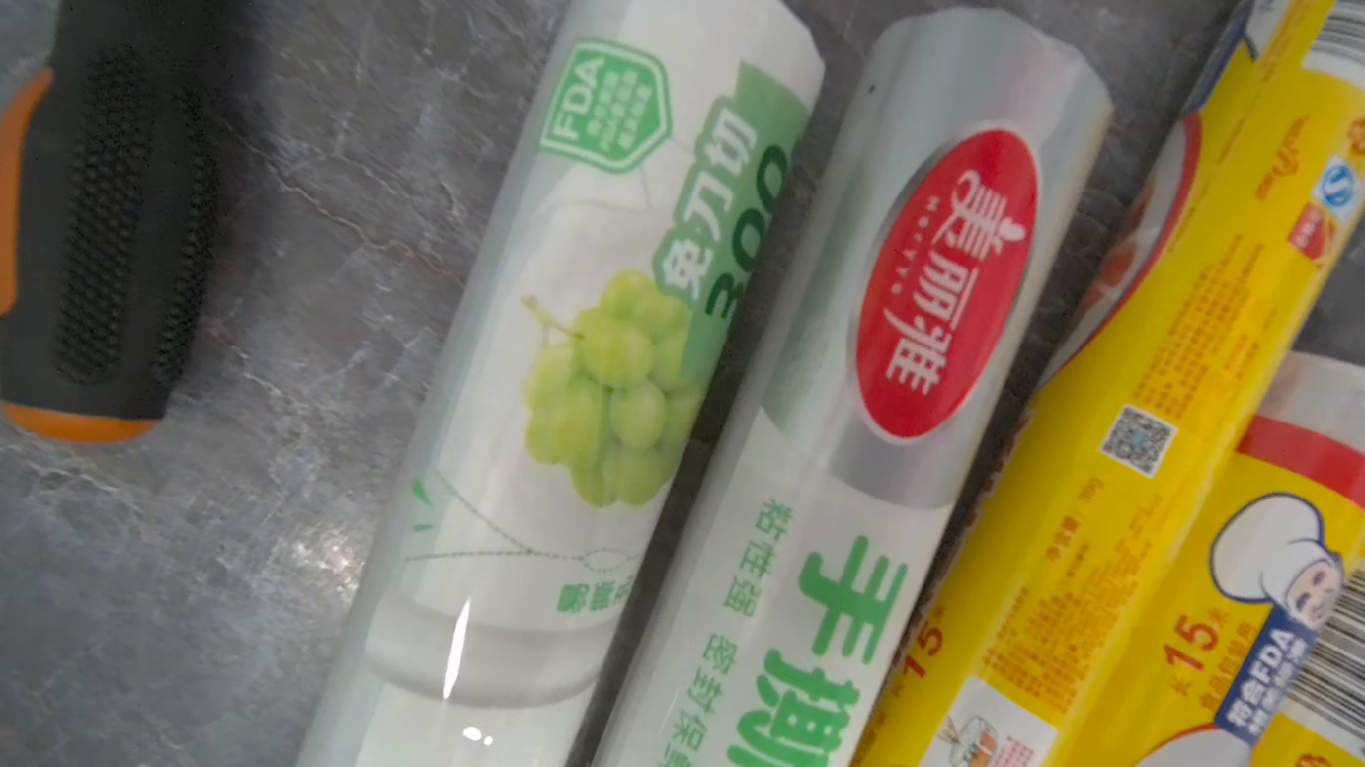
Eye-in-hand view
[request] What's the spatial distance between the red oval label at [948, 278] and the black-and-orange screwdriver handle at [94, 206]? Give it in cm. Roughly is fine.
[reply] About 15 cm
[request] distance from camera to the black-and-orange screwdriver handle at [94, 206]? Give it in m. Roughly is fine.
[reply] About 0.11 m
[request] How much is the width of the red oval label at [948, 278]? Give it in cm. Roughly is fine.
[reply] About 3 cm
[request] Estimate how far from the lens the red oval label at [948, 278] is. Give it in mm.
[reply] About 118 mm
